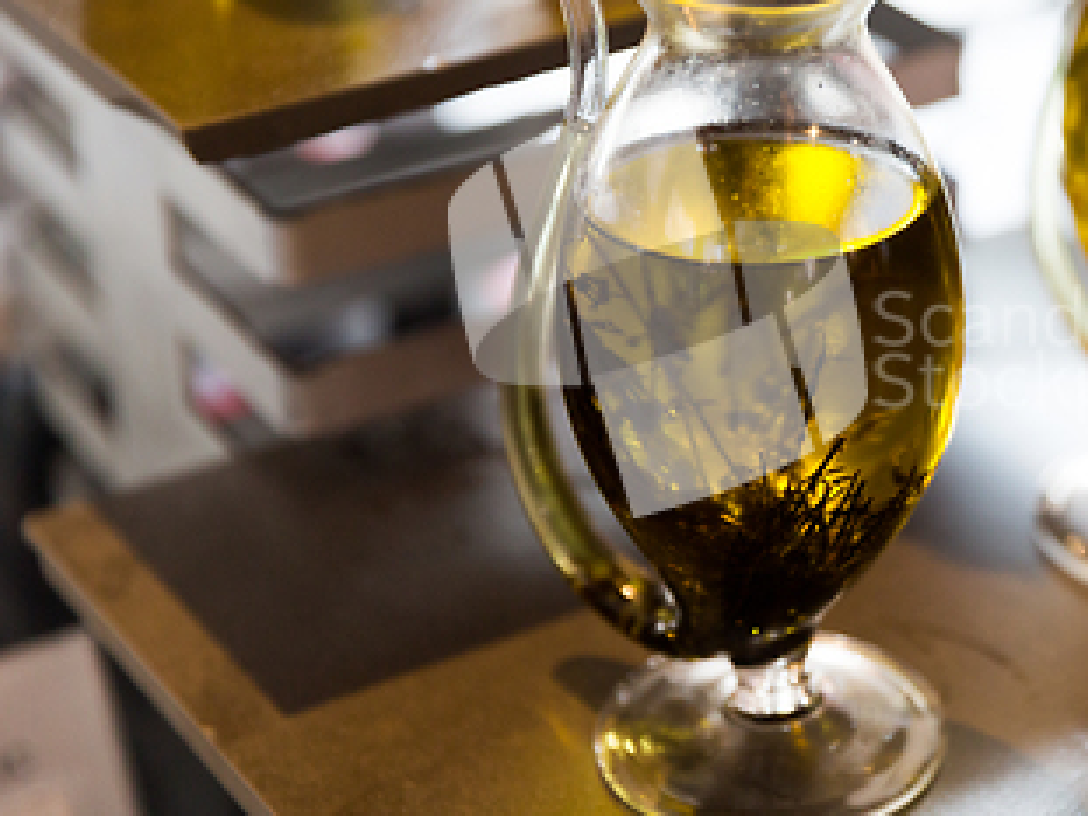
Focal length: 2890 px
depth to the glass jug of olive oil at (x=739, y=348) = 49.8 cm
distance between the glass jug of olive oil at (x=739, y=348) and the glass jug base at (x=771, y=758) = 10.3 cm
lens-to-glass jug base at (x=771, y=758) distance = 56.3 cm
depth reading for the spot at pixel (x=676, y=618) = 55.4 cm
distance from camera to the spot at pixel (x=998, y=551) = 63.7 cm
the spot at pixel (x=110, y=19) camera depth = 56.0 cm
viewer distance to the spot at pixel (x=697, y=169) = 50.3 cm
